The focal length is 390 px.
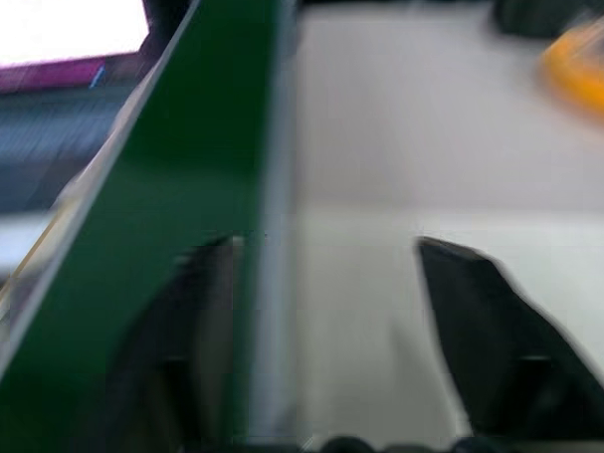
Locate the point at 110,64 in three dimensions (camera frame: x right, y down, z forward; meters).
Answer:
(-0.240, -0.205, 0.490)

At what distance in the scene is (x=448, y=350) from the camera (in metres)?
0.091

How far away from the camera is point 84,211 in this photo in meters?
0.161

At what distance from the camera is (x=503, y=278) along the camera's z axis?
0.080m

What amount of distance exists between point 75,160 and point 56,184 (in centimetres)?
3.8

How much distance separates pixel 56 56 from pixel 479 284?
580 mm

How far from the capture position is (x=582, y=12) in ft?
1.153

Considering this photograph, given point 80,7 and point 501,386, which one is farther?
point 80,7

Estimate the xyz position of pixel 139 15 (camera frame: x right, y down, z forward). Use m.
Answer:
(-0.194, -0.254, 0.467)

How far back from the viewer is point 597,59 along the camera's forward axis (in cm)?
33.3

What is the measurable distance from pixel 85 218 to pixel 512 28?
0.418 m

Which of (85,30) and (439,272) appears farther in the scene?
(85,30)

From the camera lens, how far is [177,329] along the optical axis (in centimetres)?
6.5

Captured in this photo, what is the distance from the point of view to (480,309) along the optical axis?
7.5cm

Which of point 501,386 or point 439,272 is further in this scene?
point 439,272

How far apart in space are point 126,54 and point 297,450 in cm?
54.0

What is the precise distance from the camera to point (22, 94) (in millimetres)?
507

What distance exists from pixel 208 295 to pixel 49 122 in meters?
0.524

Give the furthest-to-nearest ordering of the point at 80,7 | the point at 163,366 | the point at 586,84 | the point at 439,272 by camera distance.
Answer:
the point at 80,7, the point at 586,84, the point at 439,272, the point at 163,366

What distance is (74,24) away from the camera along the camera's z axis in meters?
0.472

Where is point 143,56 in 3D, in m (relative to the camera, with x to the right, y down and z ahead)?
(-0.197, -0.212, 0.486)

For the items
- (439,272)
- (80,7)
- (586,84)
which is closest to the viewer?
(439,272)
